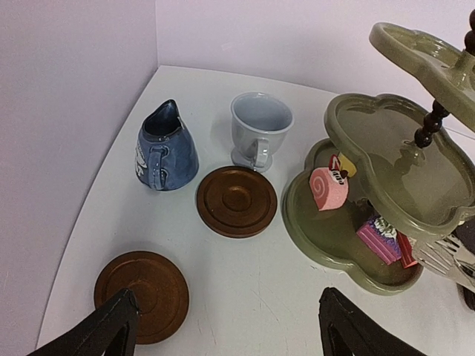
- From the camera's view, does the pink roll cake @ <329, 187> add to the count of things on the gripper's left side?
- no
- For someone looking through this camera's viewfinder, is the pink roll cake on their right or left?
- right
- Would the brown saucer @ <157, 283> appear on the left or right if this photo were shown mirrored?
- right
